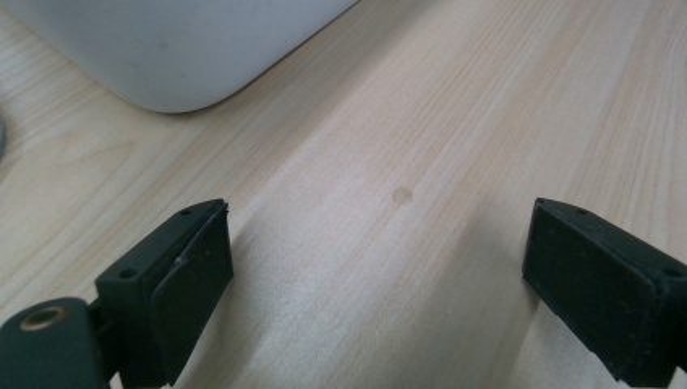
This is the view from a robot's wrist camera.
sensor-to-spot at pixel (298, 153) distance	12 centimetres
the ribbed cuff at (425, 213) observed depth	not in this picture
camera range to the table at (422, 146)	12 centimetres
